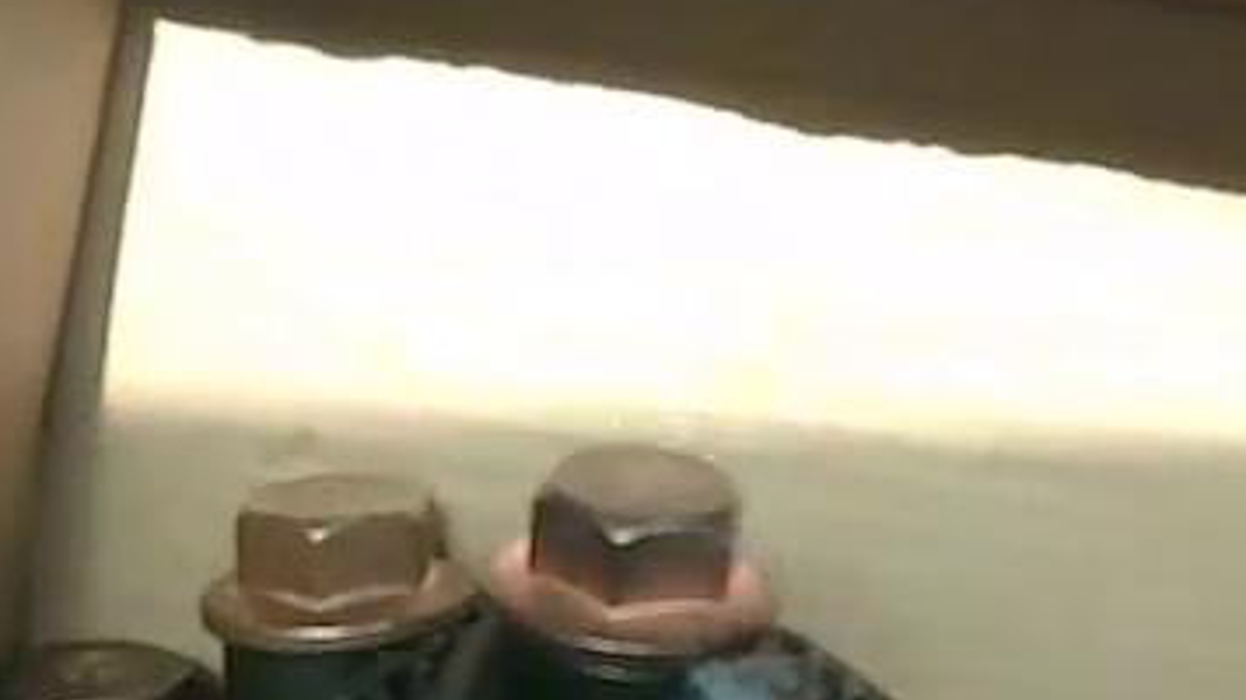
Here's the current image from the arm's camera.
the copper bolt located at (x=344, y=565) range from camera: 0.115 m
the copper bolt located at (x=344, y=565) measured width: 0.016 m
